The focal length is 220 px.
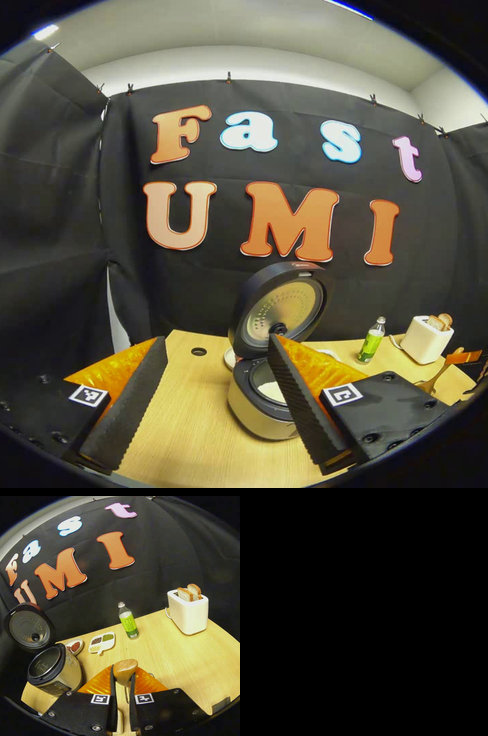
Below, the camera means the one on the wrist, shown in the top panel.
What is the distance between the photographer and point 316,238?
32.92 inches

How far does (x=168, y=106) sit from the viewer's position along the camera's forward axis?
83.0cm

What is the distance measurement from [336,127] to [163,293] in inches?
48.01

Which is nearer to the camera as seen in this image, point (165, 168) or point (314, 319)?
point (314, 319)

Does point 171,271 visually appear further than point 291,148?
Yes

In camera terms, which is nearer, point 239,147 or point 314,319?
point 314,319

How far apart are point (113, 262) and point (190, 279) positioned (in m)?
0.414

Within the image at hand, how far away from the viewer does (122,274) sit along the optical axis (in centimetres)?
95.3

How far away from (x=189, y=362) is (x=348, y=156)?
1117 millimetres

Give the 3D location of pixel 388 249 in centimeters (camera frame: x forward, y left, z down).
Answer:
(83.1, -66.5, 2.6)

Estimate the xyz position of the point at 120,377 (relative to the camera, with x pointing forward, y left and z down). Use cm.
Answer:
(7.5, 5.8, 7.7)

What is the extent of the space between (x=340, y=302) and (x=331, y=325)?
127mm

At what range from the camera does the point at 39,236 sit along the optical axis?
1.629 feet

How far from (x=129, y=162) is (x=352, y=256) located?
1152 millimetres

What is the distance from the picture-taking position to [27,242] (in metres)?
0.440

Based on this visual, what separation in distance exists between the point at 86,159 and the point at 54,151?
22.2 cm

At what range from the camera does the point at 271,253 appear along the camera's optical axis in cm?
85.2

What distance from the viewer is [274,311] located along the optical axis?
17.14 inches

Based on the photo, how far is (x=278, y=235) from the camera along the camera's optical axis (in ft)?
2.761

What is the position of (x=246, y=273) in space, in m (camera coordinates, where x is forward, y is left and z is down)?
(0.872, -0.011, 0.139)

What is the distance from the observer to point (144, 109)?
831mm
